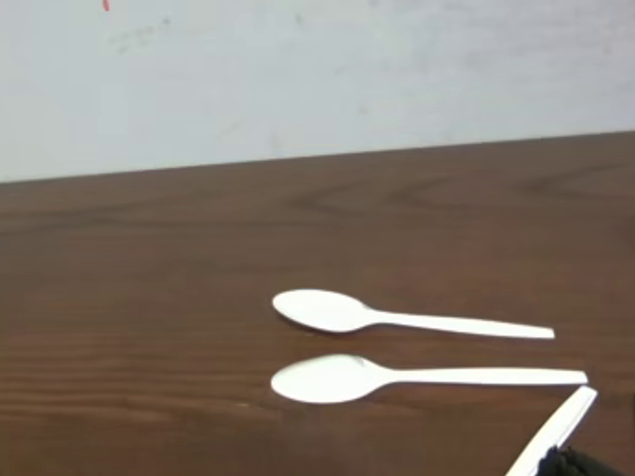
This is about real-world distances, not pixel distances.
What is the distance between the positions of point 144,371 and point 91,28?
0.344 m

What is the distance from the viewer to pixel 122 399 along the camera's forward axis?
1.098ft

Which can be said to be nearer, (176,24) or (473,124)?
(176,24)

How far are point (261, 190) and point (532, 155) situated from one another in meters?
0.250

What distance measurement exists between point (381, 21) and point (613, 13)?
0.633 ft

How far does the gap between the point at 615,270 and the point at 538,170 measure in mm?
154

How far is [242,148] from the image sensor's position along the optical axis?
1.968 feet

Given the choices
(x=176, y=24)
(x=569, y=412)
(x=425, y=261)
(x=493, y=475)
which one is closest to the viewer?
(x=493, y=475)

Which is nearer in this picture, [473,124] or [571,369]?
[571,369]

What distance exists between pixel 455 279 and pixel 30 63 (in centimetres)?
43.5

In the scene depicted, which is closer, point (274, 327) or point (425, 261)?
point (274, 327)

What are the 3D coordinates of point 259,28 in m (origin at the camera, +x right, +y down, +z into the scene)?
(-0.053, -0.185, 0.539)

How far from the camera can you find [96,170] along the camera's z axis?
612 millimetres

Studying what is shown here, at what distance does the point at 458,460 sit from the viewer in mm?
291

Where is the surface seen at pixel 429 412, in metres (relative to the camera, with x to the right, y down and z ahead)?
(0.058, 0.092, 0.318)

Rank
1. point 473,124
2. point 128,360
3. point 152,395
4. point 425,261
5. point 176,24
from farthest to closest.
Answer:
point 473,124 > point 176,24 > point 425,261 > point 128,360 > point 152,395

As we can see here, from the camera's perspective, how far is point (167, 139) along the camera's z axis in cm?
59.4

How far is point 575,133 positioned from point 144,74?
1.344ft

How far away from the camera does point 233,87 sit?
1.861ft

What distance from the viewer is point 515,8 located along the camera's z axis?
53.7cm

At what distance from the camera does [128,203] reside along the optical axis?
21.83 inches

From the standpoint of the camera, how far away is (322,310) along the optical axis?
384 millimetres

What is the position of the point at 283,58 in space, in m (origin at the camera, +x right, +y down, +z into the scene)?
(-0.033, -0.163, 0.554)
